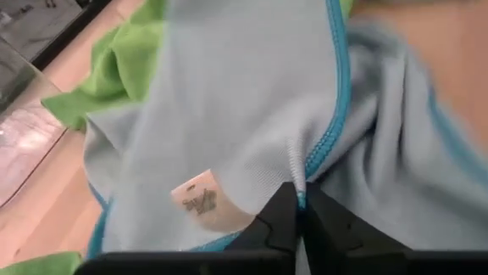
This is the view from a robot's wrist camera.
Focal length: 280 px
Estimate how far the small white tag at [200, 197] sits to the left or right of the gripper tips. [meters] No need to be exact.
0.05 m left
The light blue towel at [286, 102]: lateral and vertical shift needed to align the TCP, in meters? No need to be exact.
0.00 m left, 0.03 m up
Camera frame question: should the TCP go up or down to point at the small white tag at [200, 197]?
Down
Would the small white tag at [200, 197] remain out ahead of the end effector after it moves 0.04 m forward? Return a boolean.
False
